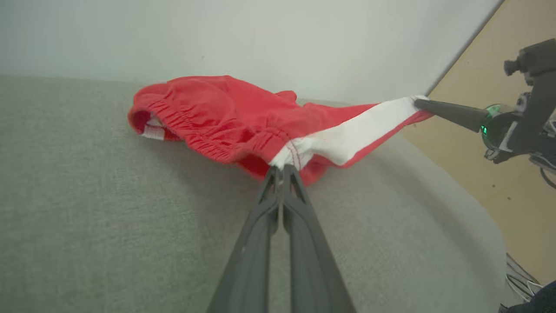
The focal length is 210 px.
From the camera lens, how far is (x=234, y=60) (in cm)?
47.6

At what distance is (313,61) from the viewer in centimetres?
59.1

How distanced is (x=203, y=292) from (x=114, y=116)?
0.205 m

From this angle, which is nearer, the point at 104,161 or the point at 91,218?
the point at 91,218

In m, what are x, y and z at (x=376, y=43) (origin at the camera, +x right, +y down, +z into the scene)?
(0.313, -0.392, 0.662)

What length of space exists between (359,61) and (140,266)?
0.768 metres

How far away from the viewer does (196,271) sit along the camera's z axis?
5.43 inches

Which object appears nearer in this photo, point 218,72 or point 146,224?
point 146,224

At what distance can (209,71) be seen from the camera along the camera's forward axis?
46.0cm

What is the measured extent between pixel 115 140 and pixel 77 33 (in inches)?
10.69

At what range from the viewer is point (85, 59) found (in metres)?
0.336

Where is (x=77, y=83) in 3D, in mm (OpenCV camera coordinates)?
(-248, -103, 248)

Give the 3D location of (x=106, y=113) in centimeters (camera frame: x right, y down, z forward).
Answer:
(-18.4, -5.7, 21.9)

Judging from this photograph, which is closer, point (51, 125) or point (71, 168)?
point (71, 168)

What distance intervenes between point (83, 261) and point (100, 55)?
1.260 feet

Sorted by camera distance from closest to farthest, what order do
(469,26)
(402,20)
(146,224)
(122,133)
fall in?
(146,224), (122,133), (402,20), (469,26)

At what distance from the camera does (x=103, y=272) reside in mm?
116

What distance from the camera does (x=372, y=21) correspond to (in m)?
0.602

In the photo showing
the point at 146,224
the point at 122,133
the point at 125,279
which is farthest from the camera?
the point at 122,133

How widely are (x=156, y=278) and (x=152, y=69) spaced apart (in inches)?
16.24

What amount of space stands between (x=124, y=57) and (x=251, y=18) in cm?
25.8

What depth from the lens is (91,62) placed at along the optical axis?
34.3 cm

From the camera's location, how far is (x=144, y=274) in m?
0.124
